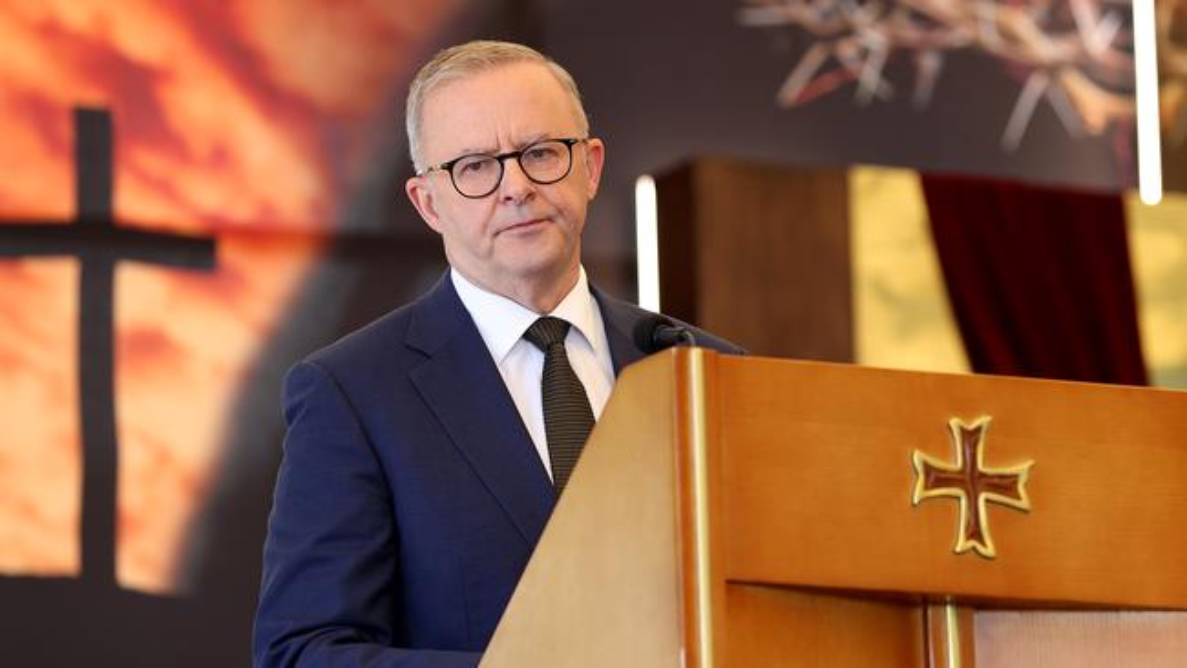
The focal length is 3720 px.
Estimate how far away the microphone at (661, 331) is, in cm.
442.1
